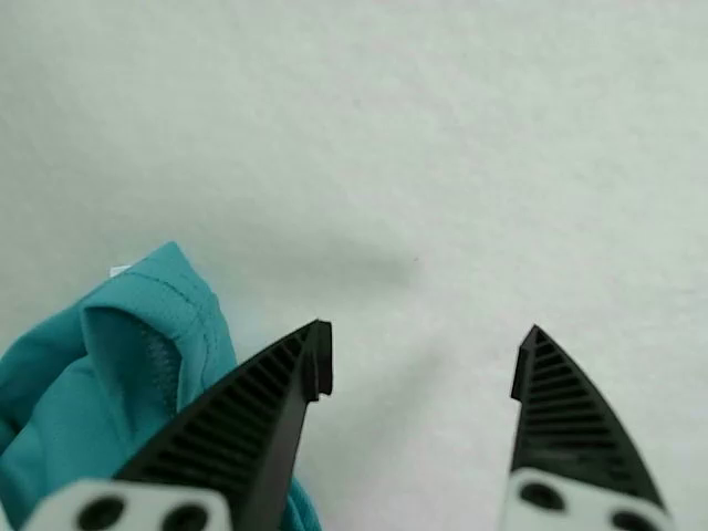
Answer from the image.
Tell me the distance from the viewpoint to the point at <355, 258>.

15.1 cm

The point at <405, 209> is less than 28 cm from camera, true? Return a boolean.

True

Which of the point at <337, 64> or the point at <606, 351> is the shorter distance from the camera?

The point at <337, 64>

The point at <168, 493> further away than the point at <372, 31>? Return a boolean.

False

how far is the point at <168, 493> from the point at <337, 64> in real life

10.6 cm

The point at <606, 351> and the point at <139, 95>: distance?

15.8 cm

Camera distance of the point at <139, 95>?

13.6 cm

If you measured straight from the point at <405, 209> to the point at <355, 258> with a ruler, what would you get?

2.1 cm

